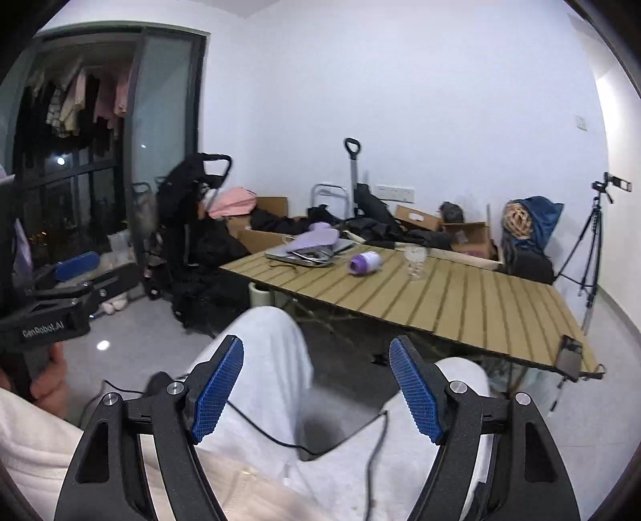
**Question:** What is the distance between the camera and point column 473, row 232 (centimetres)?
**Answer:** 94.2 centimetres.

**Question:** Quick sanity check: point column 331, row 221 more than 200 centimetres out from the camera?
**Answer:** No.

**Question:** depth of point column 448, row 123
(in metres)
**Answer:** 1.120 metres.

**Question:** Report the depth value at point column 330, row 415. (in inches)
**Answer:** 31.1 inches.

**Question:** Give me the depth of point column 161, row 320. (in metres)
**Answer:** 1.318 metres.

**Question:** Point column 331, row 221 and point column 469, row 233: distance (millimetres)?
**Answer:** 747 millimetres.

